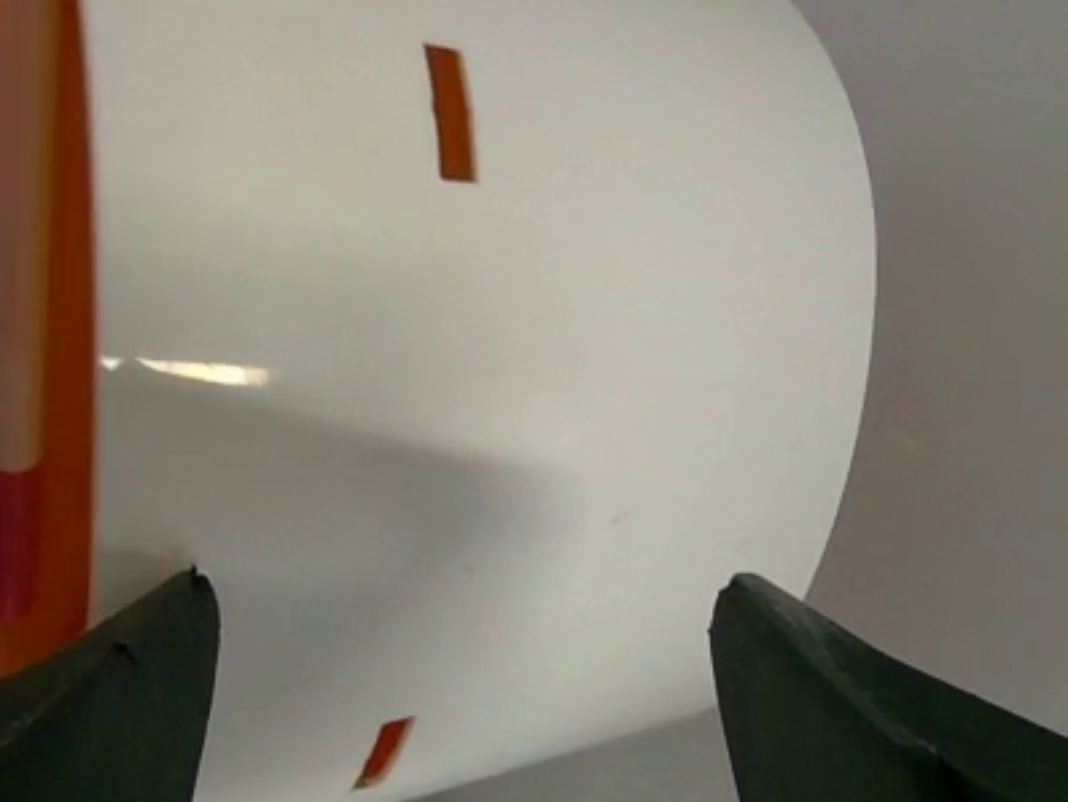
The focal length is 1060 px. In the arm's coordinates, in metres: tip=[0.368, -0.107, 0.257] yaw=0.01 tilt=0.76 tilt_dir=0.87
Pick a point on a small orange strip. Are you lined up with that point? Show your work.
Small orange strip: pixel (453, 122)
Going straight down, the gripper lands at: (391, 541)
Gap right in the image ~ 0.017 m
Gap up in the image ~ 0.062 m
Image right, in the arm's axes = (cos(yaw), sin(yaw)) = (cos(0.01), sin(0.01)) = (1.000, 0.010)
Image up, in the arm's axes = (-sin(yaw), cos(yaw)) = (-0.010, 1.000)
Move = gap right * image right + gap up * image up = 0.017 * (1.000, 0.010) + 0.062 * (-0.010, 1.000) = (0.016, 0.062) m
New position = tip + move = (0.368, -0.107) + (0.016, 0.062) = (0.384, -0.045) m
Length of the move = sqrt(0.016**2 + 0.062**2) = 0.064 m
Lined up (within 0.02 m)? 0.064 >= 0.02, so no
